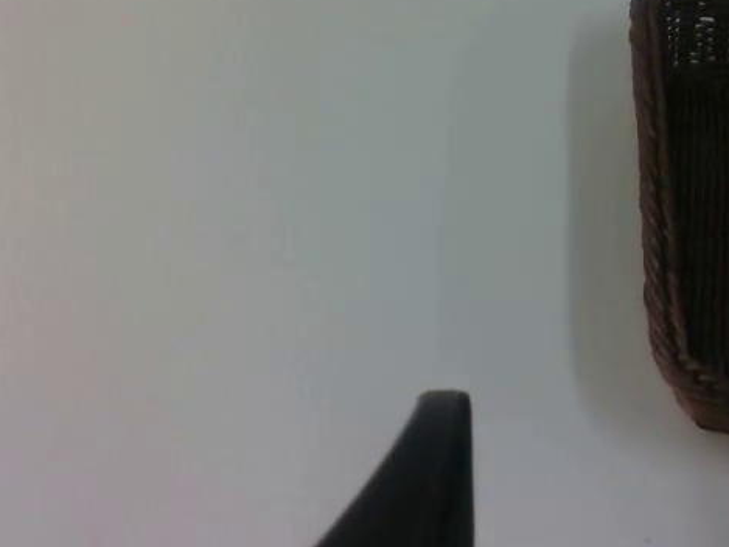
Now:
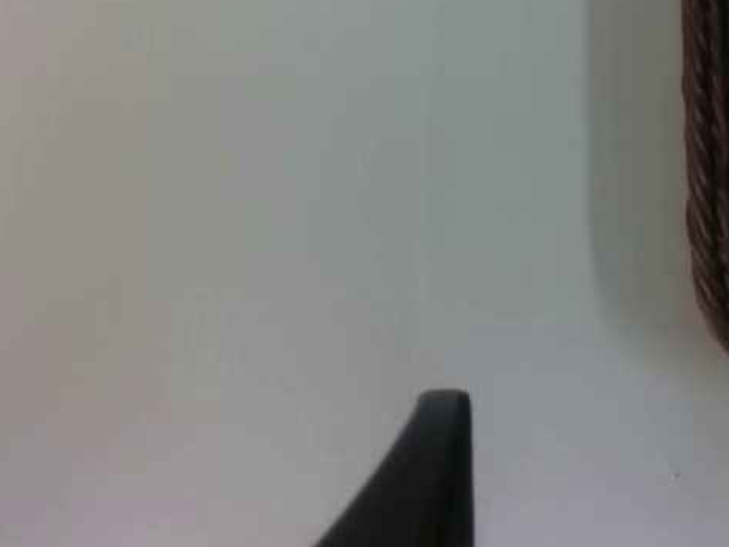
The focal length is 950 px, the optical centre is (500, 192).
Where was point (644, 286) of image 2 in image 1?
[616, 381]
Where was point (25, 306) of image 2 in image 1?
[93, 372]
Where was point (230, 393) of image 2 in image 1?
[257, 449]
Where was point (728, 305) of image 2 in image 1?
[678, 357]
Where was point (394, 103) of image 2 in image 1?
[409, 232]
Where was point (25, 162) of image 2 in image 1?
[107, 264]
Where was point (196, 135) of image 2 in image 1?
[247, 250]
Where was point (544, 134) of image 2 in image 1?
[532, 260]
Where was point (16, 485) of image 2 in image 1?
[66, 515]
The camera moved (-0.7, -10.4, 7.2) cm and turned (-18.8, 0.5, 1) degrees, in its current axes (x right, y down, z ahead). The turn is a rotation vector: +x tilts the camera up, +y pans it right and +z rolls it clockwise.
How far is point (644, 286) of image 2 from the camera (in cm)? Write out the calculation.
Same point in image 1: (616, 381)
Lens distortion: small
Without the rotation = (616, 381) rotated by (18.8, -0.5, -1) degrees = (607, 64)
Disparity in y = 64 - 286 = -222 px
Pixels from centre = 64 - 192 = -128 px
Depth = (focal length * move down - pixels from centre * move ahead) / disparity = (950 * (-10.4) - (-128) * 7.2) / (-222) = (-9880 - (-921.6)) / (-222) = -8958.4 / (-222) = 40.4 cm
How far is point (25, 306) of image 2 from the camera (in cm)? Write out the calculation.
Same point in image 1: (93, 372)
Lens distortion: small
Without the rotation = (93, 372) rotated by (18.8, -0.5, -1) degrees = (87, 65)
Disparity in y = 65 - 306 = -241 px
Pixels from centre = 65 - 192 = -127 px
Depth = (focal length * move down - pixels from centre * move ahead) / disparity = (950 * (-10.4) - (-127) * 7.2) / (-241) = (-9880 - (-914.4)) / (-241) = -8965.6 / (-241) = 37.2 cm
